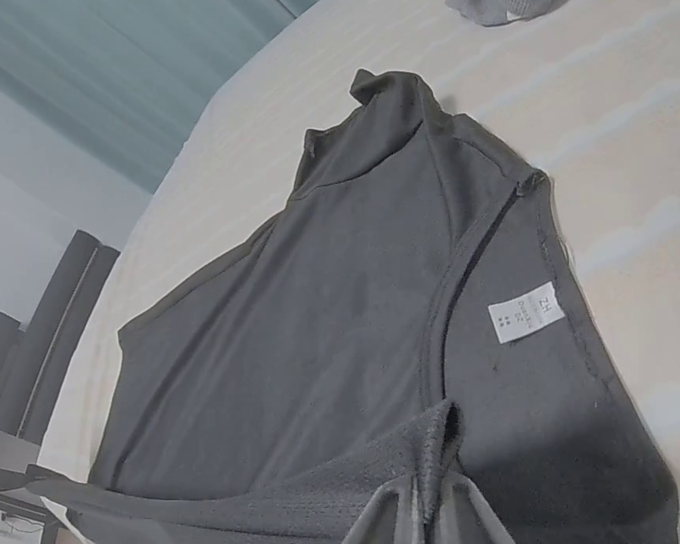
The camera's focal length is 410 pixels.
In three-dimensional space, how far apart are the spot at pixel column 292, row 182 and the spot at pixel column 632, row 444?
40.7 cm.

In three-dimensional space, how far apart are the spot at pixel column 88, row 299 and the spot at pixel column 206, row 9?
159.2 cm.

In three-dimensional space, how far apart are the spot at pixel column 520, row 64 and the spot at pixel column 404, row 340?
22.5 cm.

Which has more distance from the camera: the spot at pixel column 404, row 340 or the spot at pixel column 632, row 444?
The spot at pixel column 404, row 340.

The spot at pixel column 206, row 9 is how far from the camera?
156.7 cm.

